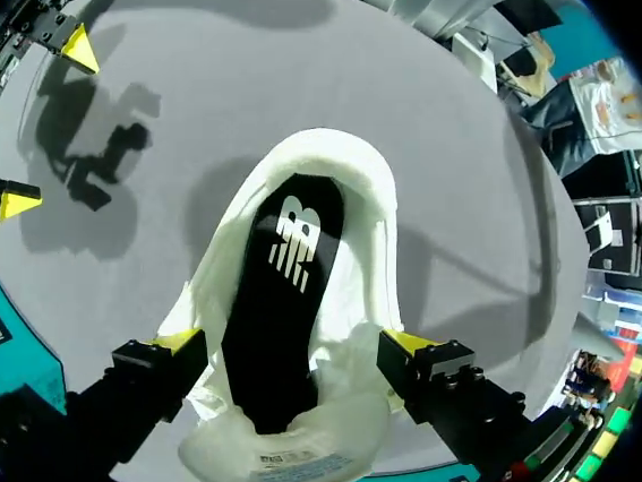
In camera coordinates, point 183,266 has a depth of 17.6 cm.
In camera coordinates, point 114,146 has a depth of 15.6 cm.
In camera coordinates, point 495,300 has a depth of 24.6 cm.
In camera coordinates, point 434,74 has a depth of 22.3 cm.
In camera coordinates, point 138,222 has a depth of 16.6 cm.
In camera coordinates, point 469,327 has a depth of 23.7 cm.
